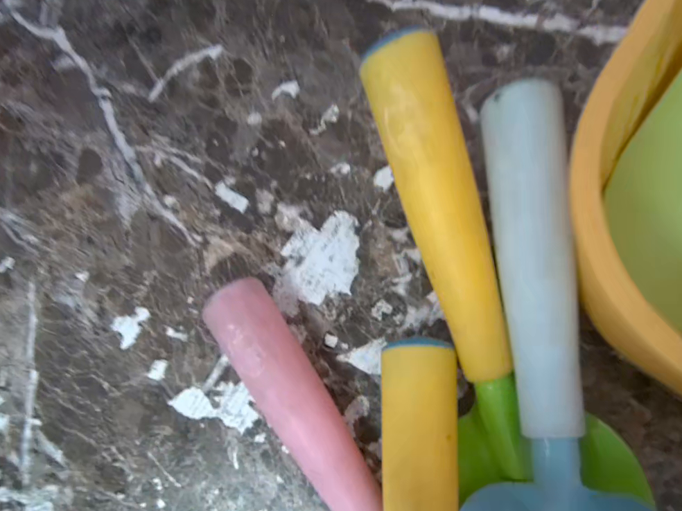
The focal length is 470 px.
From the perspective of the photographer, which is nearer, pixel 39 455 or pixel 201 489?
pixel 201 489

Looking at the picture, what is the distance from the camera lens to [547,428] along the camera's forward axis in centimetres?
12.6

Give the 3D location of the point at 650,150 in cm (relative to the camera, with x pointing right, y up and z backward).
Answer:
(10.1, 3.1, -15.3)

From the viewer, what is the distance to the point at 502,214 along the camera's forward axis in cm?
14.4

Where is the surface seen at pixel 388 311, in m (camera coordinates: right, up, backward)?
(0.019, -0.021, -0.178)

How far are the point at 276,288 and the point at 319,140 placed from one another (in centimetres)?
6.2

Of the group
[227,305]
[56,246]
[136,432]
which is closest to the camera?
[227,305]

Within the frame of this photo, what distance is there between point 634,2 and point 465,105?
71mm

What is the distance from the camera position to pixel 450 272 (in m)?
0.143

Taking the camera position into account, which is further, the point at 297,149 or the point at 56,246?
the point at 56,246

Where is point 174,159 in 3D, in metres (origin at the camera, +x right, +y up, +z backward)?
(-0.076, 0.039, -0.225)

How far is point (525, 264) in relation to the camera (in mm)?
137

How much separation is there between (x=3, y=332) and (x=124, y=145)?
10.1 cm

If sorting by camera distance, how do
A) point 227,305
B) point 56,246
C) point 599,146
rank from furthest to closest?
point 56,246
point 227,305
point 599,146

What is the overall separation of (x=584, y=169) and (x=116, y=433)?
0.196 metres

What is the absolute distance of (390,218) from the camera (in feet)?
0.617

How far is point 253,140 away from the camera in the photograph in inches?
8.49

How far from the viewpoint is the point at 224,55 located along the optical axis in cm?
23.3

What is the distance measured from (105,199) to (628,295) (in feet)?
0.721

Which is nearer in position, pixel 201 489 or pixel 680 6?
pixel 680 6

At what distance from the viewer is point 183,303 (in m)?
0.203

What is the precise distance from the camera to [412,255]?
181mm

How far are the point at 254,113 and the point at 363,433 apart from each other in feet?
0.455
